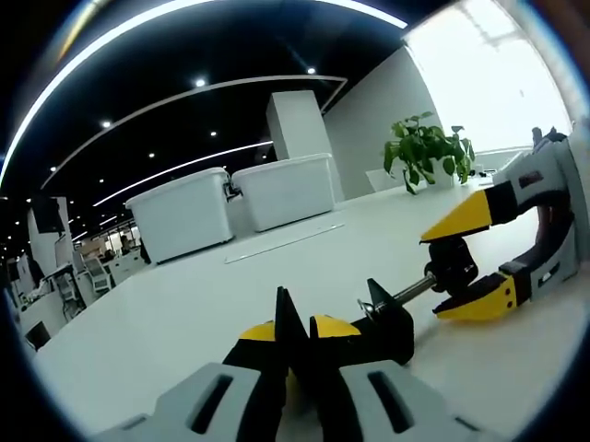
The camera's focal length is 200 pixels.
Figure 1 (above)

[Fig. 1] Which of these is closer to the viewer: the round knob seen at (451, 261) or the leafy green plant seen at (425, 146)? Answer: the round knob
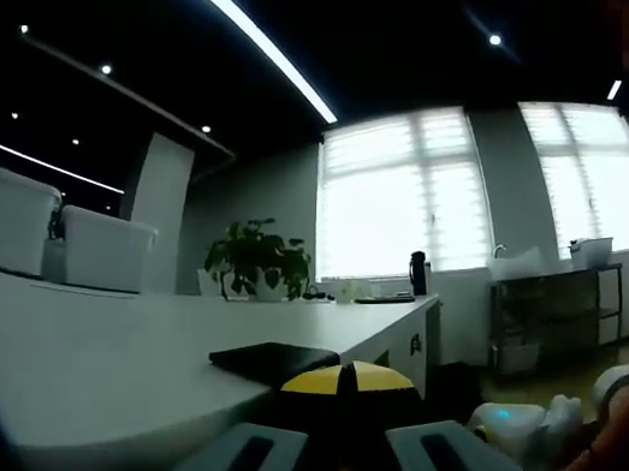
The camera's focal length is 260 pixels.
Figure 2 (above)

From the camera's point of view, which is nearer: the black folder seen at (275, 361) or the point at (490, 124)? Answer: the black folder seen at (275, 361)
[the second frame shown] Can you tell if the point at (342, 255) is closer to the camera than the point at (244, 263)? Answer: no
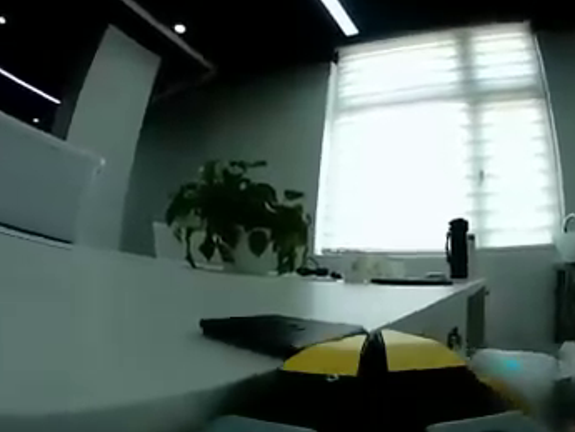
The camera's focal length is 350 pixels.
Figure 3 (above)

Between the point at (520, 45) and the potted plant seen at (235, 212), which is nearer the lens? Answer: the potted plant seen at (235, 212)
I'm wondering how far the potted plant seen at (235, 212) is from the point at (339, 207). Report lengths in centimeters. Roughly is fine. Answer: about 172 centimetres
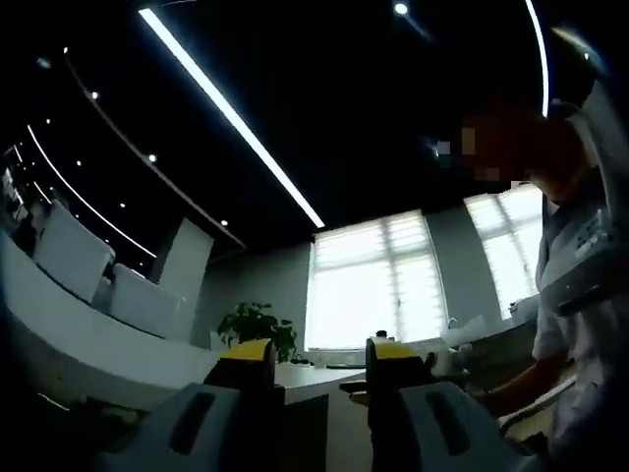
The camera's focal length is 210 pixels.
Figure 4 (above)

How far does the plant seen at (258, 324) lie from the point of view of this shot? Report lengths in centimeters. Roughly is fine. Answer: about 96 centimetres
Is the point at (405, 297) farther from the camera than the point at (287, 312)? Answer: no
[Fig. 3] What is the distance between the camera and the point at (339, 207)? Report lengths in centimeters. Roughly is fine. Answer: about 260 centimetres
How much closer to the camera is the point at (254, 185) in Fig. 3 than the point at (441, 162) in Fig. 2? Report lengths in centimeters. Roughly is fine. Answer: 116 centimetres
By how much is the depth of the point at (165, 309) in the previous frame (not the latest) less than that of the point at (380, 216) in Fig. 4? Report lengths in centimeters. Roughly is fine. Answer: 279 centimetres
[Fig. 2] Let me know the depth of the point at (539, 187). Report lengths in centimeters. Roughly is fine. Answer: about 161 centimetres
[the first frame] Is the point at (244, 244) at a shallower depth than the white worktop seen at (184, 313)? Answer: no
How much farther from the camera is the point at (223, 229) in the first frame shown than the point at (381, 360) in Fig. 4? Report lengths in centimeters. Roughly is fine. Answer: 59 centimetres
